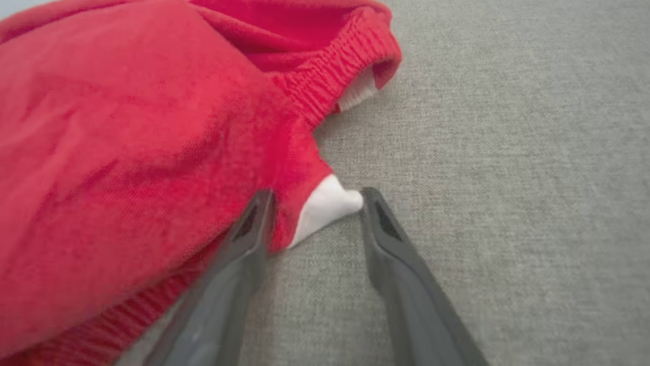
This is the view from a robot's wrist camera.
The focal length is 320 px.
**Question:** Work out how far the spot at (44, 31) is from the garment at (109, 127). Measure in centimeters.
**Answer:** ~5.2 centimeters.

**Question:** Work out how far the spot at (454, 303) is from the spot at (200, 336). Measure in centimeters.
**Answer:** ~6.2 centimeters.

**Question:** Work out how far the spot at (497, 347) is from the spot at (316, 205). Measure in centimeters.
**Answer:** ~6.2 centimeters.

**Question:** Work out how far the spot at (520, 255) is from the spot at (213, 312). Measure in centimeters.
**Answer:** ~8.1 centimeters.

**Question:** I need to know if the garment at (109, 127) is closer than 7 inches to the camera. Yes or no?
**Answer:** Yes.

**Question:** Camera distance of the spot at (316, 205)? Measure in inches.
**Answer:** ~4.0 inches.

